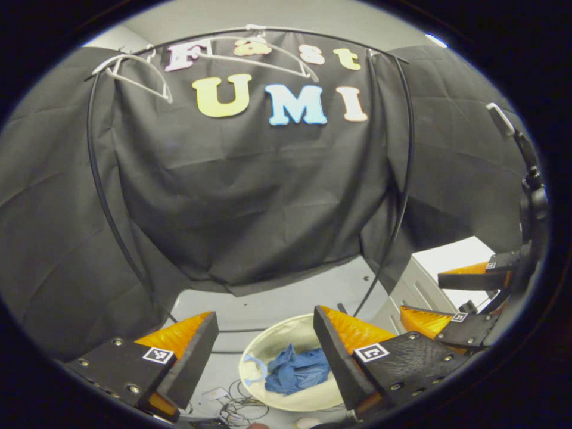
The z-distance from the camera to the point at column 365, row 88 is 851mm.
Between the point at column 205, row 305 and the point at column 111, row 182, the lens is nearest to the point at column 111, row 182.
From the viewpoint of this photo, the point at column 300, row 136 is 923mm away.
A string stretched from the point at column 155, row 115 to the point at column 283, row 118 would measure 707mm.
